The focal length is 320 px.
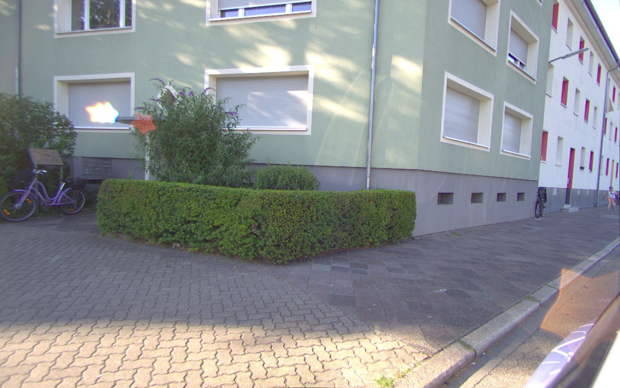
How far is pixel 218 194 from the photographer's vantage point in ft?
16.2

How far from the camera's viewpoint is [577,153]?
744 inches

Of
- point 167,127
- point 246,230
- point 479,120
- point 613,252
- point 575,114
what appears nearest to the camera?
point 246,230

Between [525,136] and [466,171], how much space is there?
5667 mm

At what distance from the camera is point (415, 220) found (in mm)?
7359

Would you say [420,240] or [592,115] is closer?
[420,240]

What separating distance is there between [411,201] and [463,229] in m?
3.03

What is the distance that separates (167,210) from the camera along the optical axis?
17.2 ft

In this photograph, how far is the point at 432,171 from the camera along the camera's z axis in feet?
26.6

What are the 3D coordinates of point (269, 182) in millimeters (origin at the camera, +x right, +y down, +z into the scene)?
(-711, -154, 6308)

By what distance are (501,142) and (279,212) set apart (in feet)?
30.4

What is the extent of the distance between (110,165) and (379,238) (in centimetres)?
787

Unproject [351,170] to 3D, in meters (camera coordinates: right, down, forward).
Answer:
(1.15, -0.47, 8.08)

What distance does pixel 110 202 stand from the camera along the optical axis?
222 inches

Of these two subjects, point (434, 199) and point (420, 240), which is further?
point (434, 199)

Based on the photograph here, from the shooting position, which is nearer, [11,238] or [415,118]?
[11,238]

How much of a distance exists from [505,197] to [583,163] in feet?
43.5

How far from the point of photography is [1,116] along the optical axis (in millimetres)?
7457

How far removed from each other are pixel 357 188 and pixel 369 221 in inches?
42.6

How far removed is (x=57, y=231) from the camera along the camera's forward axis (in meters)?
6.15

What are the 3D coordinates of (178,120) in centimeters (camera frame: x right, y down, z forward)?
(-238, -126, 599)

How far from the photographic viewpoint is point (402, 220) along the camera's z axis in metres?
6.98

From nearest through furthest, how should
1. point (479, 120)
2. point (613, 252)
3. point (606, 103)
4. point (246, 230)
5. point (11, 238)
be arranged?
point (246, 230), point (11, 238), point (613, 252), point (479, 120), point (606, 103)
